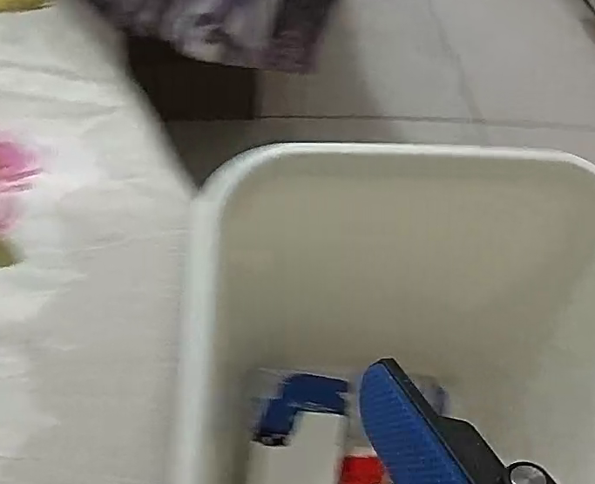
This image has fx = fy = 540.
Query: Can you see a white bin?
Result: Yes.
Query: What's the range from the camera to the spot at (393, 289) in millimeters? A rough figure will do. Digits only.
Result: 318
